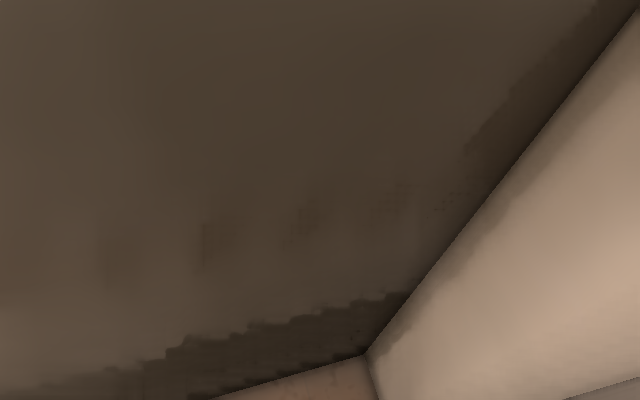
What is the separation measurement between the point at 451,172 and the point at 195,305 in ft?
0.754

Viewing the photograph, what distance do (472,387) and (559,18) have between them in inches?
13.88

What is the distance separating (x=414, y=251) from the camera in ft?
1.331

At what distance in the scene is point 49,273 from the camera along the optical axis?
0.256 metres

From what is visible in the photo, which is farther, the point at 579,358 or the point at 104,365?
the point at 104,365

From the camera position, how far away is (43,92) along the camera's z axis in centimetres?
15.7

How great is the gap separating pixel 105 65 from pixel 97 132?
0.035 m

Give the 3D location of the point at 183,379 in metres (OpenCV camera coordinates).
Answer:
(-0.171, 0.225, 0.542)

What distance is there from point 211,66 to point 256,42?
2.0 centimetres

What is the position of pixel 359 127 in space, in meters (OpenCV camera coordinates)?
(0.021, -0.038, 0.228)

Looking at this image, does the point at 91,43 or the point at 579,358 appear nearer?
the point at 91,43

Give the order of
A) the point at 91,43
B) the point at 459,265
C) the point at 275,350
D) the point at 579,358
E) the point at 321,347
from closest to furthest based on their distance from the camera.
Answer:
the point at 91,43, the point at 579,358, the point at 459,265, the point at 275,350, the point at 321,347

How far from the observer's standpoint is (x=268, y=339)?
50.5 cm

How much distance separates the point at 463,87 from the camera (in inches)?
8.88

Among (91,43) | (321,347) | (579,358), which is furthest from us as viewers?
(321,347)

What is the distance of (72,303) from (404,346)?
414mm

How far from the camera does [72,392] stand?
1.492 feet

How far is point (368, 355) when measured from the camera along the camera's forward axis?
730 mm

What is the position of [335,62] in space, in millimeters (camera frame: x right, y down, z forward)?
(7, -59, 186)

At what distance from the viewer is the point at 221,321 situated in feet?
1.343

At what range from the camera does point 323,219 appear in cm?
30.0

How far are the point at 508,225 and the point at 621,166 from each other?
0.348 feet

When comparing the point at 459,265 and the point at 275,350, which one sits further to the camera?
the point at 275,350
